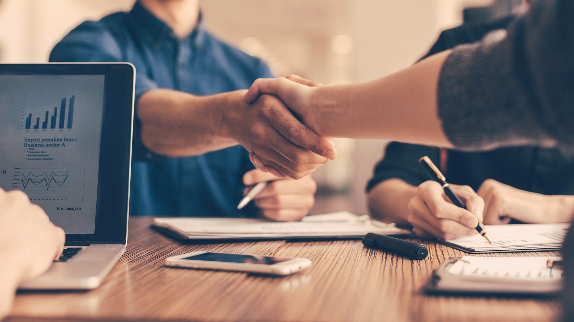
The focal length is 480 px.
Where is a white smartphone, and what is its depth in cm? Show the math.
Position in the image: (238, 263)
Edges: (165, 259), (310, 265)
Size in the image = √((310 - 165)² + (265 - 259)²) = 145 px
Physical size ≈ 13.3 cm
Distance from the camera = focal length × physical size / size in the image = 480 × 13.3 / 145 = 44.0 cm
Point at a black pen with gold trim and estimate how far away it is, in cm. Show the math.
Position in the image: (448, 190)
Edges: (422, 158), (492, 243)
Size in the image = √((492 - 422)² + (243 - 158)²) = 110 px
Physical size ≈ 13.4 cm
Distance from the camera = focal length × physical size / size in the image = 480 × 13.4 / 110 = 58.5 cm
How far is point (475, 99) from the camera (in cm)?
37.8
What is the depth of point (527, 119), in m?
0.36
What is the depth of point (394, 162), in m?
0.82
